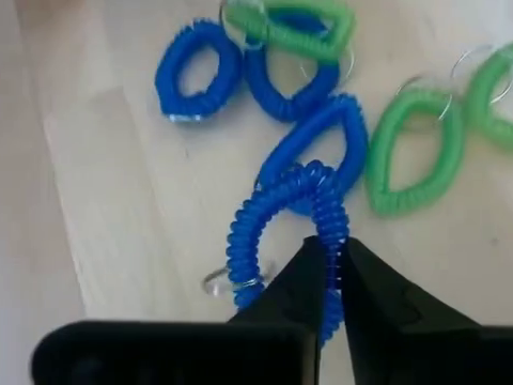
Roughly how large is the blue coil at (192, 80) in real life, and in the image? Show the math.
Actual size ≈ 4.8 cm
Edge pixels: (168, 115), (226, 34)
Size in pixels = sqrt((226 - 168)^2 + (115 - 34)^2) = 100 px
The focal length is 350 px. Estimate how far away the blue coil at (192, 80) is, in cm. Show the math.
Depth = focal length * actual size / size in pixels = 350 * 4.8 / 100 = 16.8 cm
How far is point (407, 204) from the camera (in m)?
0.14
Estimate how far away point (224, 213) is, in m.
0.16
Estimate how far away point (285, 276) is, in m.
0.08
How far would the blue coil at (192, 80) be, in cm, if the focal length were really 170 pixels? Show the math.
Depth = focal length * actual size / size in pixels = 170 * 4.8 / 100 = 8.2 cm
